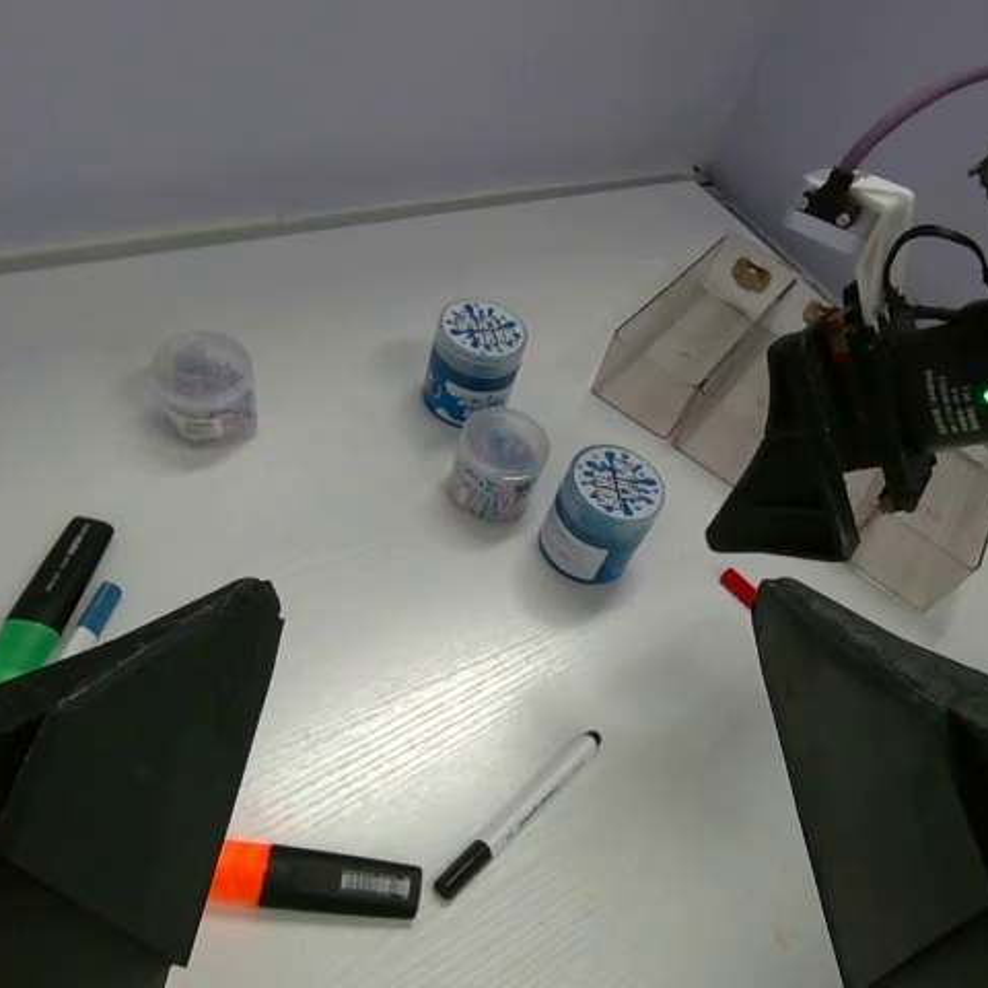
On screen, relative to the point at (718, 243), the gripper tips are lower.
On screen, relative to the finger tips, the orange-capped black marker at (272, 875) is lower.
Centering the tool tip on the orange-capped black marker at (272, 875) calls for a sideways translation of 11.8 cm to the left.
